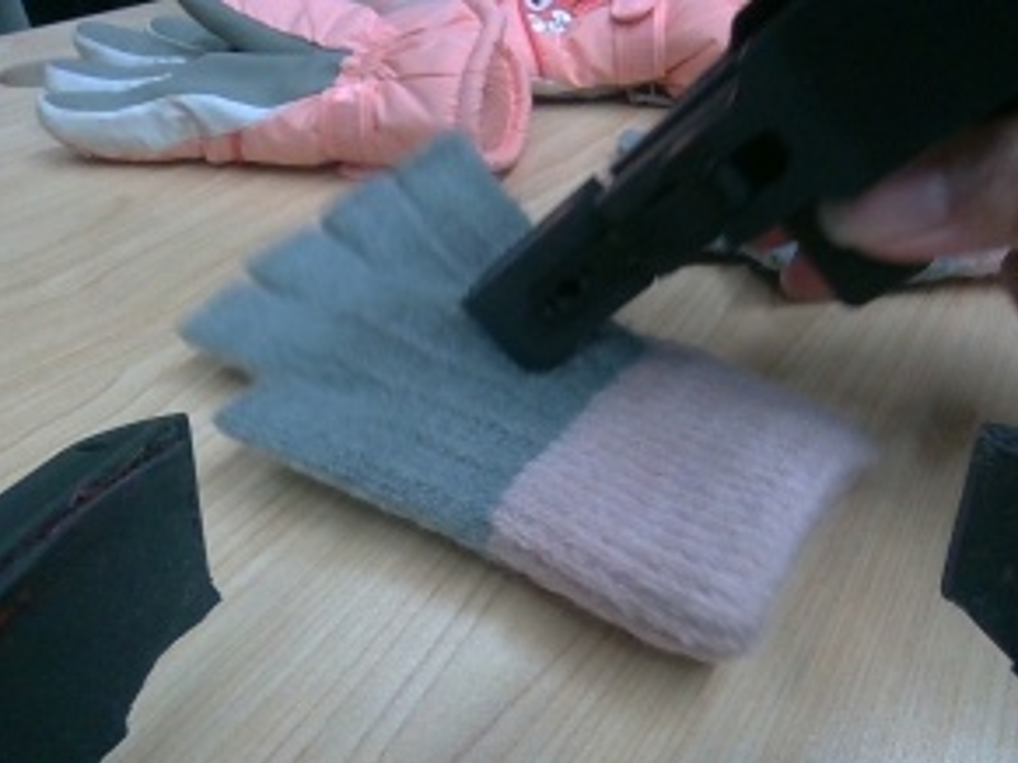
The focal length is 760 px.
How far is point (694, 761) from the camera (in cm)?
12.8
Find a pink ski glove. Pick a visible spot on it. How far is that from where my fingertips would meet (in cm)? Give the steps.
Where the fingertips would meet: at (568, 471), depth ≈ 11.4 cm
Pink ski glove: at (358, 78), depth ≈ 27.8 cm
Forward = object depth − fingertip depth = 27.8 − 11.4 = 16.4 cm
Right of the fingertips ≈ -6.3 cm
Down from the fingertips ≈ -13.3 cm
Total distance = √(forward² + right² + down²) = √(16.4² + (-6.3)² + (-13.3)²) = 22.0 cm
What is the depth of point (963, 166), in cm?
12.0
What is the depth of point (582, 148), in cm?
32.3
